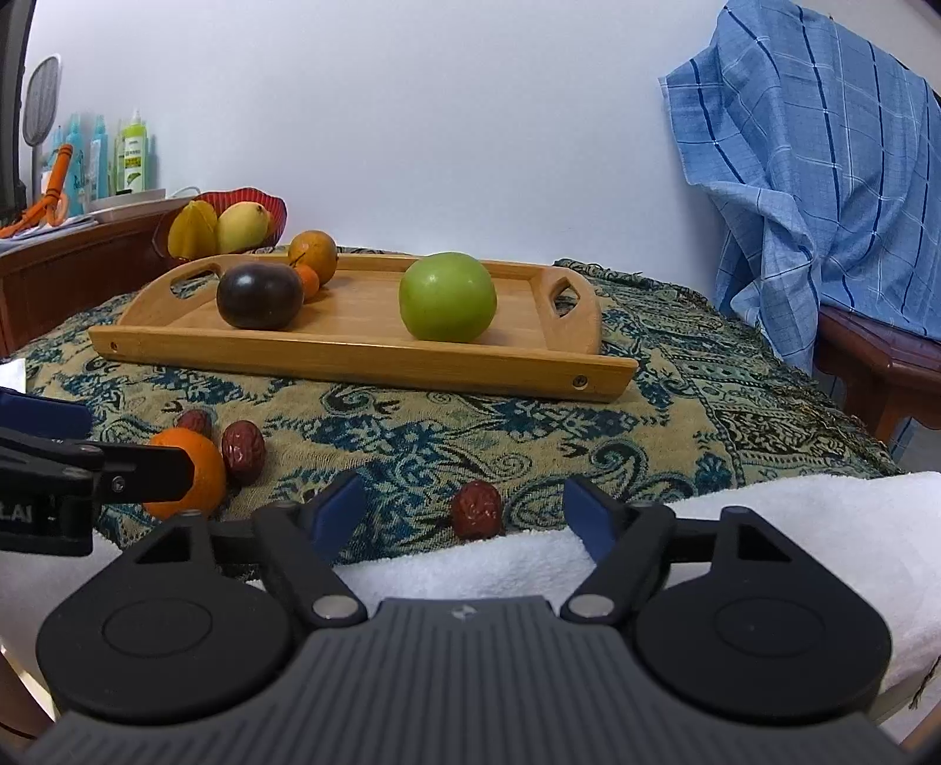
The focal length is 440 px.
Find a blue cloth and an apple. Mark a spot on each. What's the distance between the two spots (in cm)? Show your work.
Blue cloth: at (805, 131), depth ≈ 49.1 cm
Apple: at (446, 290), depth ≈ 24.6 cm
Gap in the image plane ≈ 69.7 cm
Depth gap = 49.1 - 24.6 = 24.5 cm
Distance = √(gap in the image plane² + depth gap²) = √(69.7² + 24.5²) = 73.9 cm
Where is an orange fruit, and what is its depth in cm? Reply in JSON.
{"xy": [312, 248], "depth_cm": 36.7}
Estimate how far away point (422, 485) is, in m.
0.181
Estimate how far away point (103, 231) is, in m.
0.448
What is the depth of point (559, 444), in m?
0.209
